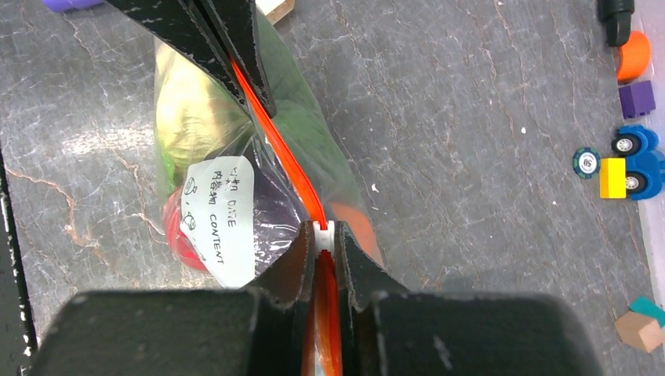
What is the real-world size of the yellow toy at its longest?
A) 24 mm
B) 51 mm
-> B
